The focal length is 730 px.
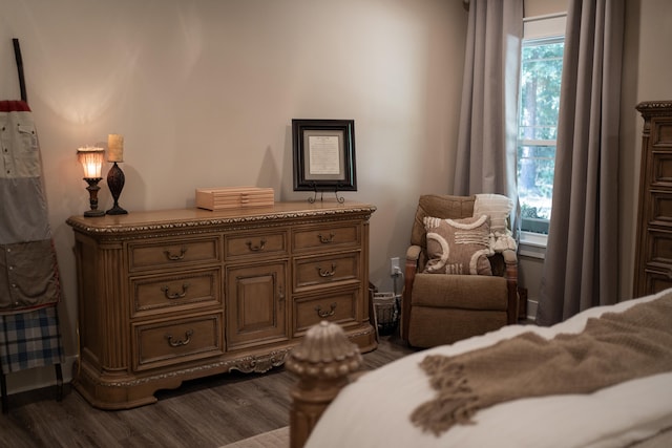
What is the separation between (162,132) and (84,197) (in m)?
0.56

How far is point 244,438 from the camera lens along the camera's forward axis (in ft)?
10.6

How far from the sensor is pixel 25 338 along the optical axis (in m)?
3.55

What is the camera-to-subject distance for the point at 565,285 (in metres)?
4.67

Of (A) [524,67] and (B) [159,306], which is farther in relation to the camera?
(A) [524,67]

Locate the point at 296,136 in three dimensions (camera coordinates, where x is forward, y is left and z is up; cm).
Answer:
(443, 24, 53)

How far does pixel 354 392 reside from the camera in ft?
5.95

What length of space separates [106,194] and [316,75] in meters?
1.55

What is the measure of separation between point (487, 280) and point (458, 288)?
7.3 inches

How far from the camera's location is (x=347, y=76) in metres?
4.80

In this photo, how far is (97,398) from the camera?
3.59 metres

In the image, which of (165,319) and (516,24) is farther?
(516,24)

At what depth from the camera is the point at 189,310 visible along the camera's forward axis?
3.72 m

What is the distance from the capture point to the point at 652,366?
1.90 m

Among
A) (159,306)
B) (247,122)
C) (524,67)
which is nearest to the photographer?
(159,306)

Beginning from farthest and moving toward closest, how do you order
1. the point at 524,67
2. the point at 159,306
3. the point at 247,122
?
the point at 524,67
the point at 247,122
the point at 159,306

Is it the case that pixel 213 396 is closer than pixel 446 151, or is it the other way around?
pixel 213 396

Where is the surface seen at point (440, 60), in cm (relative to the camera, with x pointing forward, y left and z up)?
(529, -76, 119)

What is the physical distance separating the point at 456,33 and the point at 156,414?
3.46 metres

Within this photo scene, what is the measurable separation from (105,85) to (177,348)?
145 centimetres

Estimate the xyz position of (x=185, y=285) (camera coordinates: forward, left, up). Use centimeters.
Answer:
(371, 77, -32)

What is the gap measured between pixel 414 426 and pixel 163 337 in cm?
229

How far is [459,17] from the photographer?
5355 millimetres
